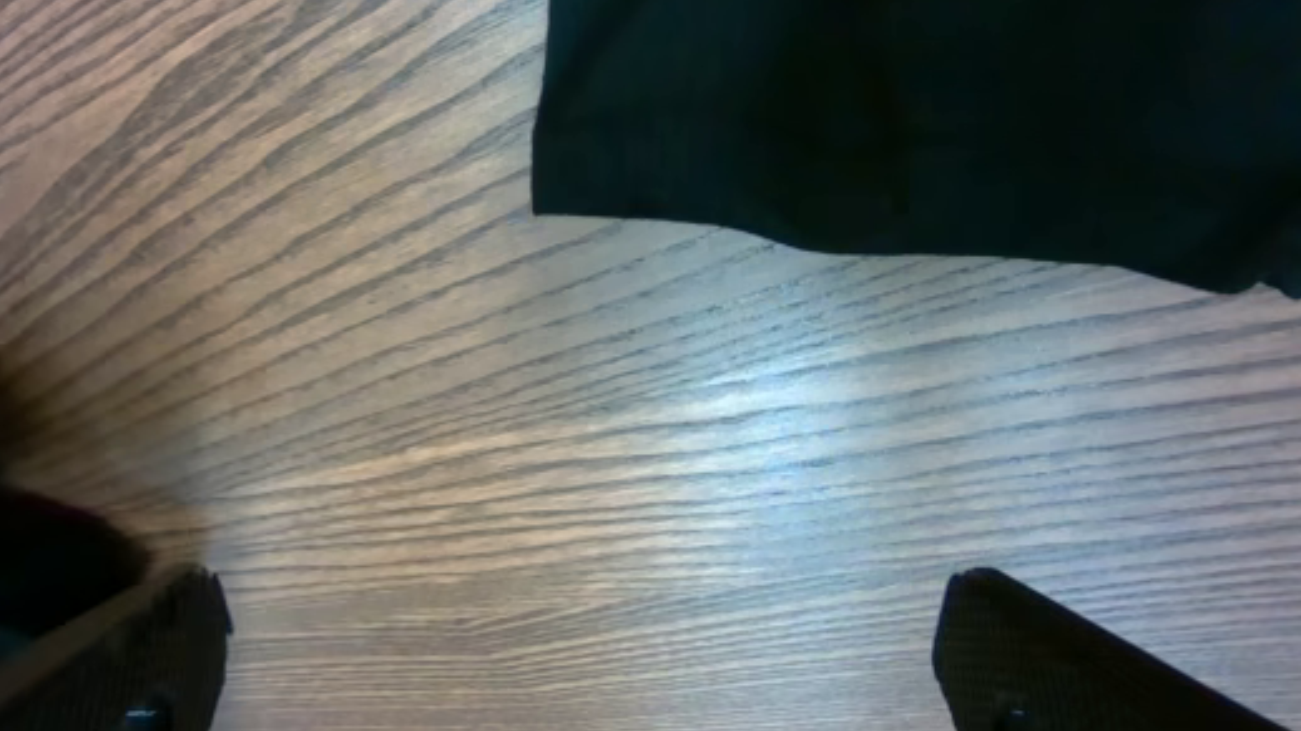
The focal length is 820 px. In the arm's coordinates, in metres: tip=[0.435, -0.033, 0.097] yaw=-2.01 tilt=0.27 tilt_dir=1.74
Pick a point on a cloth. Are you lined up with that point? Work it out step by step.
Cloth: at (902, 59)
Going straight down, the gripper lands at: (687, 220)
Error right in the picture ≈ 0.036 m
Error up in the picture ≈ 0.040 m
Picture right, in the arm's axes = (cos(yaw), sin(yaw)) = (cos(-2.01), sin(-2.01)) = (-0.425, -0.905)
Picture up, in the arm's axes = (-sin(yaw), cos(yaw)) = (0.905, -0.425)
Move = error right * picture right + error up * picture up = 0.036 * (-0.425, -0.905) + 0.040 * (0.905, -0.425) = (0.021, -0.050) m
Goal = tip + move = (0.435, -0.033) + (0.021, -0.050) = (0.456, -0.083) m
Length of the move = sqrt(0.021^2 + (-0.050)^2) = 0.054 m
Lined up (within 0.02 m)? 0.054 >= 0.02, so no
